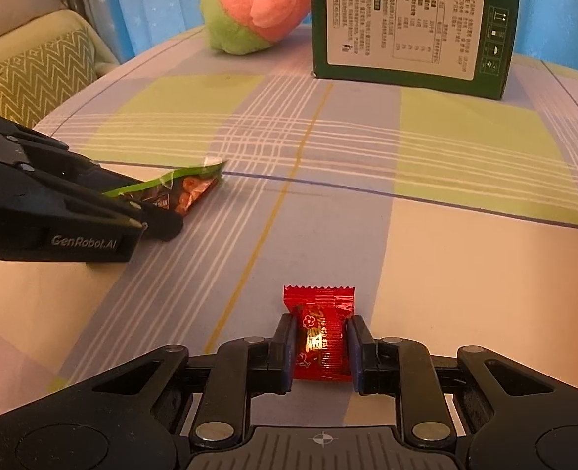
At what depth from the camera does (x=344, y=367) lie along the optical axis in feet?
0.431

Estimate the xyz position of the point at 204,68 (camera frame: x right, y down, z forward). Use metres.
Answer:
(-0.110, -0.211, 0.430)

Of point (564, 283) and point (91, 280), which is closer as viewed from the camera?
point (564, 283)

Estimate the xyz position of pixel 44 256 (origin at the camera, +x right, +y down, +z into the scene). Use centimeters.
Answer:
(-8.8, 0.7, 11.2)

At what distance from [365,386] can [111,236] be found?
0.113m

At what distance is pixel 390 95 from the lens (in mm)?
335

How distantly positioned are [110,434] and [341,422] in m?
0.114

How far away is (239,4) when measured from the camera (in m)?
0.385

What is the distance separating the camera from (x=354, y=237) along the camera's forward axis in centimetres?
21.4

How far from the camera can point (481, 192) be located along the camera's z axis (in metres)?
0.231

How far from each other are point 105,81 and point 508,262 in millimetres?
537

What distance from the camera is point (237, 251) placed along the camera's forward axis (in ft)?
0.707

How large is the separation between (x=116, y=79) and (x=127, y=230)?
41.4 centimetres

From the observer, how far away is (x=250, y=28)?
40.4cm

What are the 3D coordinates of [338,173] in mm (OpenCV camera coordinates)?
(34, -43, 255)

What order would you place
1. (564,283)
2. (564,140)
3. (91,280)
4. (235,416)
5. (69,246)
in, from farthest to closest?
(564,140)
(91,280)
(564,283)
(69,246)
(235,416)

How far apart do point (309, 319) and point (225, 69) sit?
375 millimetres

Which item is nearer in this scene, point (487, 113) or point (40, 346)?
point (40, 346)

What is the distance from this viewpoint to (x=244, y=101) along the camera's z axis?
1.138 feet

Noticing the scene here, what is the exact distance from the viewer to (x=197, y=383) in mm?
86

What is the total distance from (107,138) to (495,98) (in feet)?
1.308

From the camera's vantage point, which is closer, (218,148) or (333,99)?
(218,148)

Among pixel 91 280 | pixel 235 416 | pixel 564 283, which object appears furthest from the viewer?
pixel 91 280
